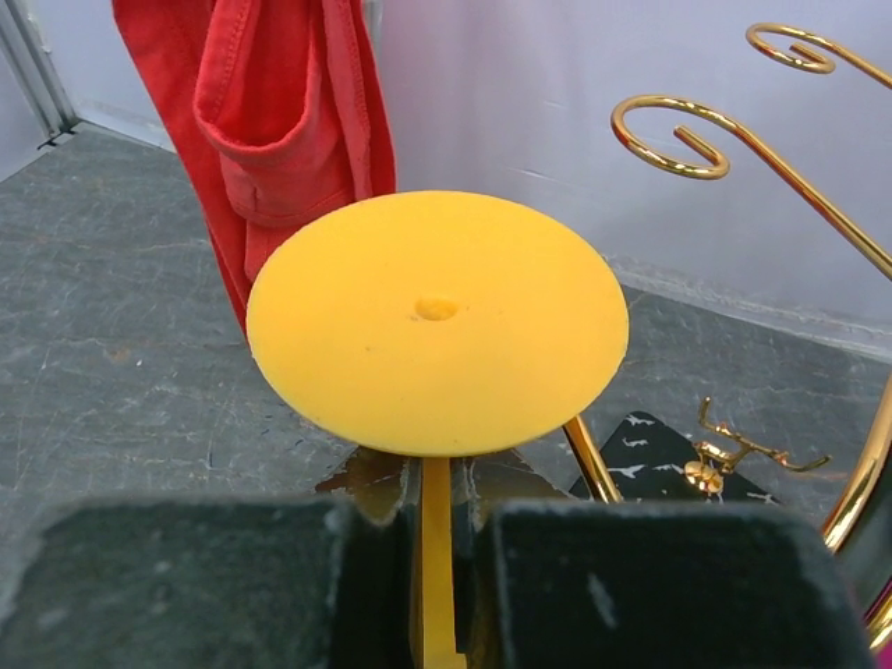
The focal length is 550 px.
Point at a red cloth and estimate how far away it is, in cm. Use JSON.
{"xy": [265, 89], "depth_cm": 19.2}
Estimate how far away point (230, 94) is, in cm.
18.1
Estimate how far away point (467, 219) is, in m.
0.127
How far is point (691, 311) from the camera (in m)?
0.546
